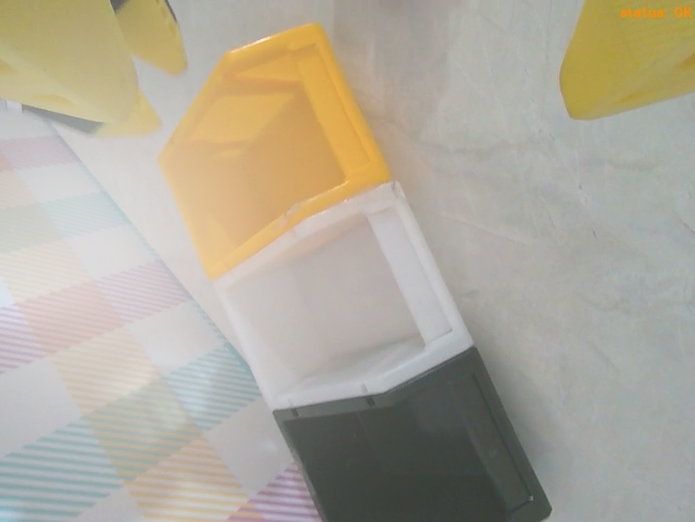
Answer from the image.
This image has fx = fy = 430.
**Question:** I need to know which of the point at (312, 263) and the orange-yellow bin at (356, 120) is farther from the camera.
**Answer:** The point at (312, 263)

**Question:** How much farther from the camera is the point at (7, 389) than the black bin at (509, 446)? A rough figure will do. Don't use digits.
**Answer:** Sixteen centimetres

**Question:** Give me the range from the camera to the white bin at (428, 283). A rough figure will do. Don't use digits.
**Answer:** Twenty-eight centimetres

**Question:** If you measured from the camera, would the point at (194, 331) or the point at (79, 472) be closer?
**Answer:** The point at (79, 472)

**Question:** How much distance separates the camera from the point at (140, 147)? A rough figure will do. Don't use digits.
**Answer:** Fifty-five centimetres

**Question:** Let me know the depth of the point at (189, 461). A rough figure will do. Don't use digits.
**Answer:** Forty-five centimetres

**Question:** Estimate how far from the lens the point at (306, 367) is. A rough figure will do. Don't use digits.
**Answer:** Thirty-nine centimetres

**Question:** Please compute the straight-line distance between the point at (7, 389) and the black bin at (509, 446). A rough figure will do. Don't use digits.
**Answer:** Forty-nine centimetres

